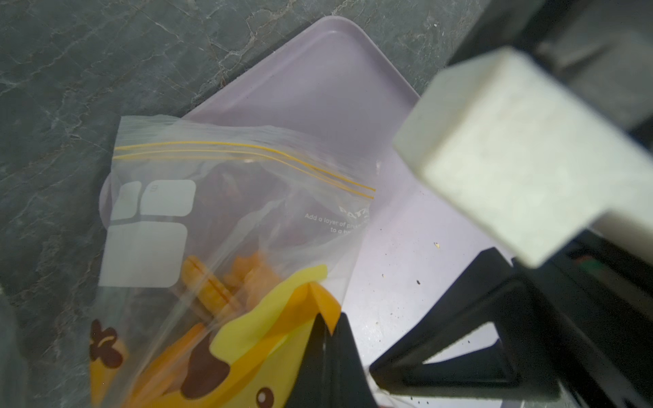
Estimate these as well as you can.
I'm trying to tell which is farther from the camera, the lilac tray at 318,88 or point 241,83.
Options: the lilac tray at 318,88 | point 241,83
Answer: the lilac tray at 318,88
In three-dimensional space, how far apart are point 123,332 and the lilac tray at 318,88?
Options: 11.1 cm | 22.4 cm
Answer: 22.4 cm
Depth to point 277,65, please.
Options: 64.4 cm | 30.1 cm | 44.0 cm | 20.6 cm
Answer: 20.6 cm
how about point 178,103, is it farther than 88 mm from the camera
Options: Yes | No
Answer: Yes
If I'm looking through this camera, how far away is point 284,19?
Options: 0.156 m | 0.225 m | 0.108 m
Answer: 0.225 m
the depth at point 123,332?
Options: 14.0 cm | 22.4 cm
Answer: 14.0 cm
